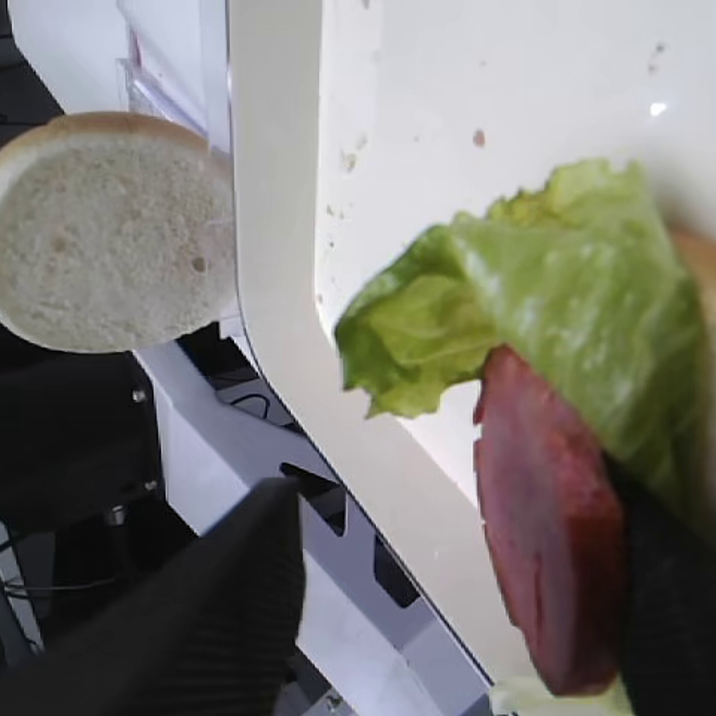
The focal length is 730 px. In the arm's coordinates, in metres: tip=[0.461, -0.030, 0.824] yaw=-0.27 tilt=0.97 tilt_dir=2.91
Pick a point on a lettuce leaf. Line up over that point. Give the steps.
Lettuce leaf: at (552, 313)
Spot straight below the gripper: (508, 512)
Offset right in the image ≈ 0.008 m
Offset up in the image ≈ 0.039 m
Image right, in the arm's axes = (cos(yaw), sin(yaw)) = (cos(-0.27), sin(-0.27)) = (0.964, -0.267)
Image up, in the arm's axes = (-sin(yaw), cos(yaw)) = (0.267, 0.964)
Move = offset right × image right + offset up × image up = 0.008 × (0.964, -0.267) + 0.039 × (0.267, 0.964) = (0.018, 0.035) m
Goal = tip + move = (0.461, -0.030) + (0.018, 0.035) = (0.479, 0.005) m
Distance to move = √(0.018² + 0.035²) = 0.039 m
Lined up before the move (within 0.02 m)? 0.039 ≥ 0.02, so no
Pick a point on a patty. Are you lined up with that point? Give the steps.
Patty: at (546, 552)
Spot straight below the gripper: (508, 512)
Offset right in the image ≈ 0.014 m
Offset up in the image ≈ 0.003 m
Image right, in the arm's axes = (cos(yaw), sin(yaw)) = (cos(-0.27), sin(-0.27)) = (0.964, -0.267)
Image up, in the arm's axes = (-sin(yaw), cos(yaw)) = (0.267, 0.964)
Move = offset right × image right + offset up × image up = 0.014 × (0.964, -0.267) + 0.003 × (0.267, 0.964) = (0.014, -0.001) m
Goal = tip + move = (0.461, -0.030) + (0.014, -0.001) = (0.475, -0.031) m
Distance to move = √(0.014² + (-0.001)²) = 0.014 m
Lined up (within 0.02 m)? 0.014 < 0.02, so yes
